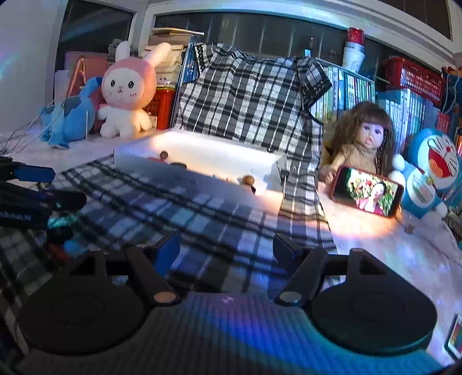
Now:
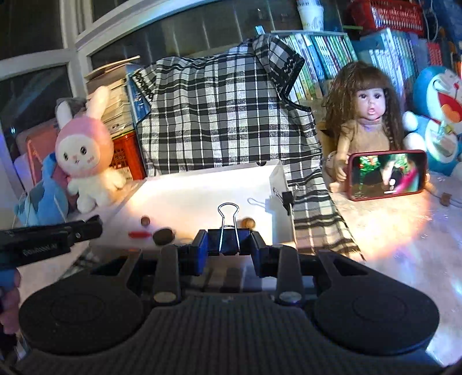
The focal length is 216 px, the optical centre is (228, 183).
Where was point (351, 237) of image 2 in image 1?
[324, 216]
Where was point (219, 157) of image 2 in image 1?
[239, 134]
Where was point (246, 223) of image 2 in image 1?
[247, 179]
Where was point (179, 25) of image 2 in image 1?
[242, 23]
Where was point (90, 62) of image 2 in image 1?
[154, 21]
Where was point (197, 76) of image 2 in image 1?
[245, 67]
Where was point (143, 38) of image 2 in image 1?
[208, 20]
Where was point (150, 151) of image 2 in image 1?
[184, 109]
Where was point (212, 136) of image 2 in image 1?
[239, 116]
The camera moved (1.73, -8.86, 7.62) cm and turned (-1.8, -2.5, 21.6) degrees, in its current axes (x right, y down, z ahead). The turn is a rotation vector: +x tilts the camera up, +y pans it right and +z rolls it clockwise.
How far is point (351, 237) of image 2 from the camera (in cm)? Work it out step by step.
Match in image 1: (324, 216)
Lens distortion: too large to triangulate
Estimated depth ≈ 23.6 cm
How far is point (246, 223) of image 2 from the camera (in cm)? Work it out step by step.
Match in image 1: (247, 179)
Lens distortion: small
With the camera's turn undone = (247, 179) rotated by (1.8, 2.5, -21.6) degrees = (252, 164)
Parallax in y = 164 - 223 = -59 px
Pixels from centre = 164 - 183 = -19 px
Depth = (focal length · move down - pixels from centre · move ahead) / parallax = (216 · (-8.86) - (-19) · 7.62) / (-59) = (-1913.76 - (-144.78)) / (-59) = -1768.98 / (-59) = 30.0 cm
